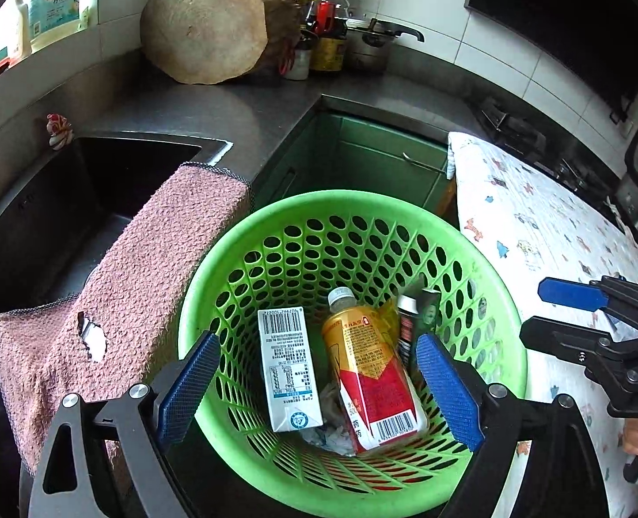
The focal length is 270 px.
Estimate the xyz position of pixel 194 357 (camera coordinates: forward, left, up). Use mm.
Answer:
(90, 47, -37)

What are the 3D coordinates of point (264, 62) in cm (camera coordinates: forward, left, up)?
(44.1, 11.1, 40.1)

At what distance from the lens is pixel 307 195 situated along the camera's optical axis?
24.0 centimetres

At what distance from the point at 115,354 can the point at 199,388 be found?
124mm

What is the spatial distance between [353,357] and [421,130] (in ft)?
1.684

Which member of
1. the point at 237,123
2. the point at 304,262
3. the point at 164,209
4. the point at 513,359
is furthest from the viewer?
the point at 237,123

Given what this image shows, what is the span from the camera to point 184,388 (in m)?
0.077

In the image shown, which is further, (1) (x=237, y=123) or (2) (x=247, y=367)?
(1) (x=237, y=123)

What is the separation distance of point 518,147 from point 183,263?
0.912 meters

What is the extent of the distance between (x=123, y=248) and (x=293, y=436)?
0.829 feet

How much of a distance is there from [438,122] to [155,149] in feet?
1.898

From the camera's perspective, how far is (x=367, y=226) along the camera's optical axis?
0.890ft

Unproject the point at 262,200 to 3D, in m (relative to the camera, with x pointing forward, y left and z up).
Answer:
(0.365, 0.078, 0.080)

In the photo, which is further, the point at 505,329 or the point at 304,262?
the point at 304,262

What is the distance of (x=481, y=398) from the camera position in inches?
2.58

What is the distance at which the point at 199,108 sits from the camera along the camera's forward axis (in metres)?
0.408

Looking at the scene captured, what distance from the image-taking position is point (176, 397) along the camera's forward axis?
71mm

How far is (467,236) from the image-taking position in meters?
0.363

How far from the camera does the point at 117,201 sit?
42.6cm

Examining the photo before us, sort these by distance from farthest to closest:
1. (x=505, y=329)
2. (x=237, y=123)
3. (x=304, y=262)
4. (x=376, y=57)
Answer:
1. (x=376, y=57)
2. (x=237, y=123)
3. (x=304, y=262)
4. (x=505, y=329)

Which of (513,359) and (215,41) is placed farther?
(215,41)

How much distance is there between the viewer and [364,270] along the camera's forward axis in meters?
0.316
